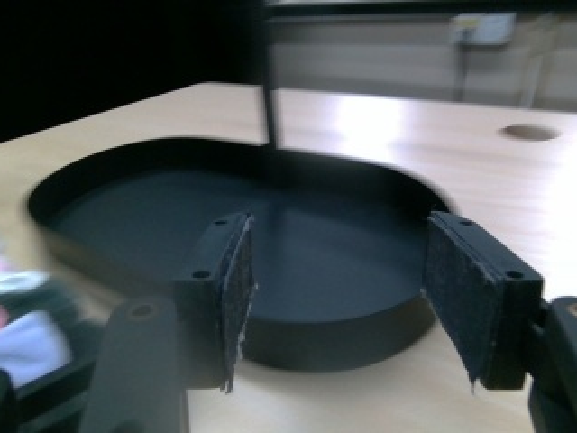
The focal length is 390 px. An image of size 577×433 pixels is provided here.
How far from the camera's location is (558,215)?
0.254m

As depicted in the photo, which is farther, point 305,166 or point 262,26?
point 305,166

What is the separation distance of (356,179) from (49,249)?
19.9 cm

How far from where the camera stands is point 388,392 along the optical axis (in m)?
0.154

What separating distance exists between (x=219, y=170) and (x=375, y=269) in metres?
0.182

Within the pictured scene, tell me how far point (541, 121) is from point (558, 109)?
1.026m

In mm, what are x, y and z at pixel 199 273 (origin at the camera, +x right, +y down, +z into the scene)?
(-17, 11, 74)

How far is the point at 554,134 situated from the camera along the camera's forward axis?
370 millimetres

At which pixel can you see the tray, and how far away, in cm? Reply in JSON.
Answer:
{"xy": [103, 262], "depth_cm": 19.9}

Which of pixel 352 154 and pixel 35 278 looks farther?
pixel 352 154

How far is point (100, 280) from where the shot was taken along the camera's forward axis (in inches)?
8.55

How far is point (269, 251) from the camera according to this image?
238 millimetres

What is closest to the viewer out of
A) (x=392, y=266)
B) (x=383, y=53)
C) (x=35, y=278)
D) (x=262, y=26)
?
(x=35, y=278)

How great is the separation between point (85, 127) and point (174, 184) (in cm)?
27.5

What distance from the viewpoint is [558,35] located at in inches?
44.46

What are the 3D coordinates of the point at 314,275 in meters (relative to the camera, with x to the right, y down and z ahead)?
(0.014, 0.032, 0.215)

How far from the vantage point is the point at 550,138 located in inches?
14.39

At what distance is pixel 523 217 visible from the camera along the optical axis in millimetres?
255
